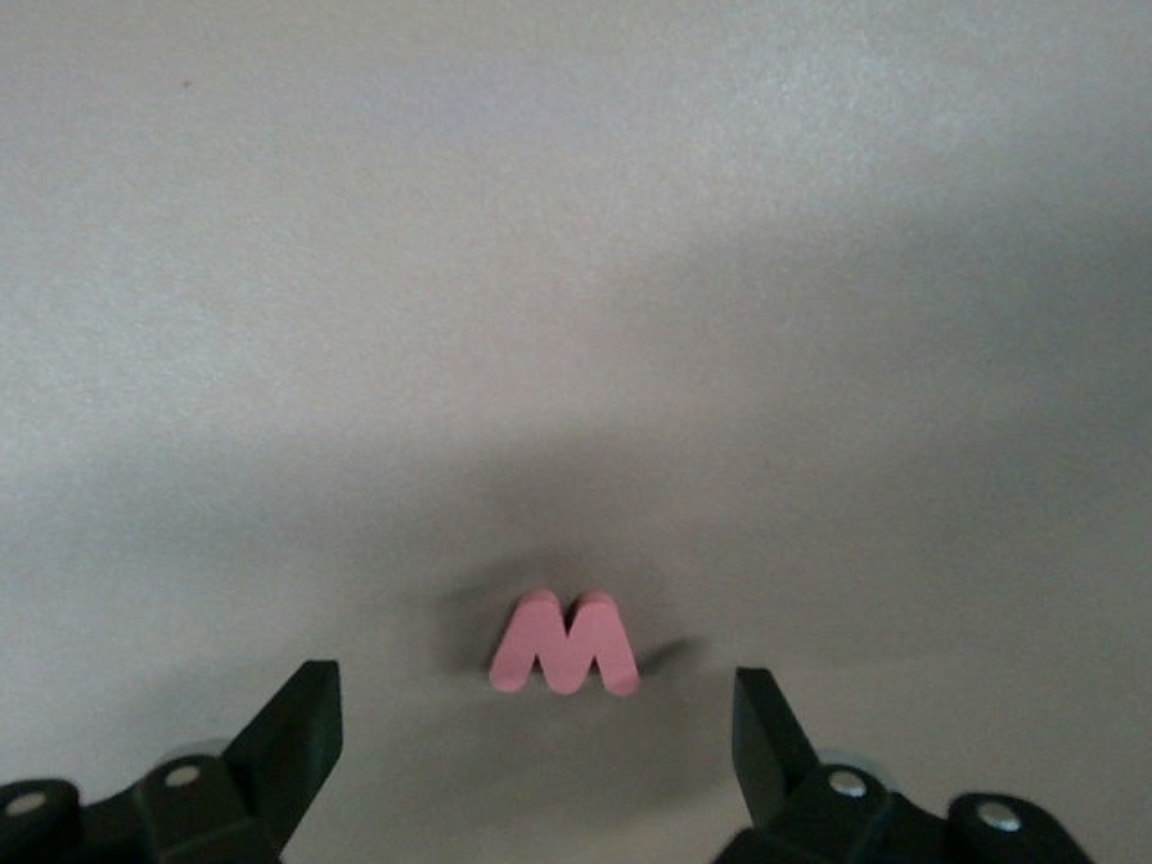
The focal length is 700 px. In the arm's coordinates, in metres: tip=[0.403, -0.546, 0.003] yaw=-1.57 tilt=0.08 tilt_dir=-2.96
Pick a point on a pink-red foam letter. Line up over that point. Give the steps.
Pink-red foam letter: at (533, 634)
Spot straight below the gripper: (539, 678)
Gap right in the picture ~ -0.001 m
Gap up in the picture ~ 0.015 m
Picture right, in the arm's axes = (cos(yaw), sin(yaw)) = (cos(-1.57), sin(-1.57)) = (0.001, -1.000)
Picture up, in the arm's axes = (-sin(yaw), cos(yaw)) = (1.000, 0.001)
Move = gap right * picture right + gap up * picture up = -0.001 * (0.001, -1.000) + 0.015 * (1.000, 0.001) = (0.015, 0.001) m
Goal = tip + move = (0.403, -0.546) + (0.015, 0.001) = (0.418, -0.545) m
Distance to move = sqrt(0.015**2 + 0.001**2) = 0.015 m
Lined up already (within 0.02 m)? 0.015 < 0.02, so yes
